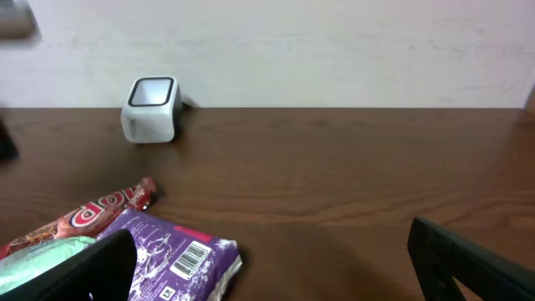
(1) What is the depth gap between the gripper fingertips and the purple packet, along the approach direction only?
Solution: 3.1 inches
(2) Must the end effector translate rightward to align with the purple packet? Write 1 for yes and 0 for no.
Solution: 0
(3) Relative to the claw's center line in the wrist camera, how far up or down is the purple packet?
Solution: down 3.7 inches
